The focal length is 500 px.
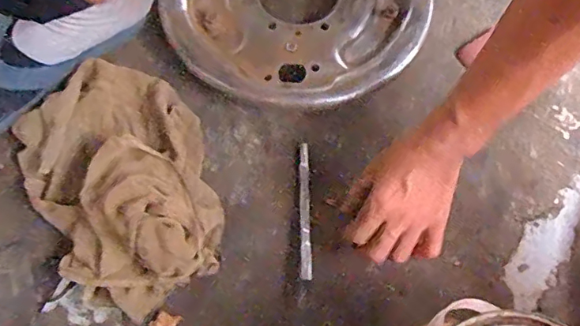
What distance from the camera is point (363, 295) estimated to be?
48.5 cm

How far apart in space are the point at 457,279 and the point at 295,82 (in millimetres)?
257

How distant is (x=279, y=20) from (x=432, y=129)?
23.5cm

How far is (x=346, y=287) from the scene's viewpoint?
1.593 feet

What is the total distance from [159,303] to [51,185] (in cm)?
16.0

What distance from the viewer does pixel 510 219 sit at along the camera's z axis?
1.656ft

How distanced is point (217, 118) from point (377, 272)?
235 millimetres

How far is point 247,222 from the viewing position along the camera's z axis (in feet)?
1.656

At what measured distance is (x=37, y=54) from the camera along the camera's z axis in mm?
508

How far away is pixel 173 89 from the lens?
55.0 cm

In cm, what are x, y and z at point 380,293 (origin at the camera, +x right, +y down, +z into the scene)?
(8.8, 12.6, 48.5)

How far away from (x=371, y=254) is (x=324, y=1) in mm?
299

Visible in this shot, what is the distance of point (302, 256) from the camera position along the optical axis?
0.488m

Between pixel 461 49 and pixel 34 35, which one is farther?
pixel 461 49

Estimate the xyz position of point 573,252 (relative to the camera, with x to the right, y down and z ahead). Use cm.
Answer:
(28.6, 9.0, 48.4)

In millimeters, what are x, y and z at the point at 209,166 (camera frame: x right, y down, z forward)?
(-82, 4, 533)

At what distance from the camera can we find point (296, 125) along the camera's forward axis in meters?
0.545

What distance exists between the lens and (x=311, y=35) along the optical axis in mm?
542

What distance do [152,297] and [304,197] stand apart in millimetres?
168

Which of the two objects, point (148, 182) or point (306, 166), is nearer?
point (148, 182)

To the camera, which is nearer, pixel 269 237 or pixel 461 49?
pixel 269 237
